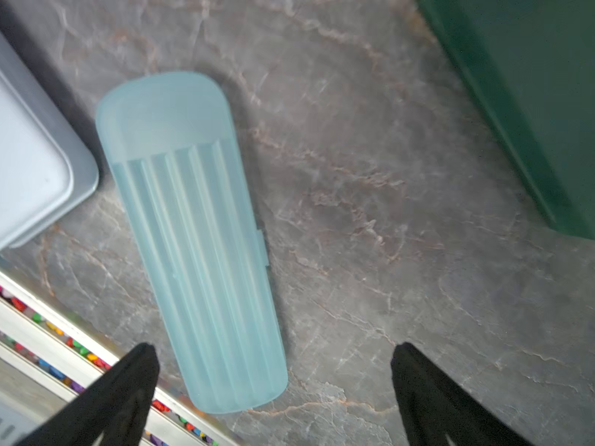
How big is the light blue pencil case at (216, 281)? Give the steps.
True span: about 21.6 cm
Opposite edges: (149, 76), (258, 405)
Apparent span = sqrt((258 - 149)^2 + (405 - 76)^2) = 347 px
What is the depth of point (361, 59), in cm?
15.6
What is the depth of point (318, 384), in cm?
21.1
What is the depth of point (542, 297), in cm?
20.6
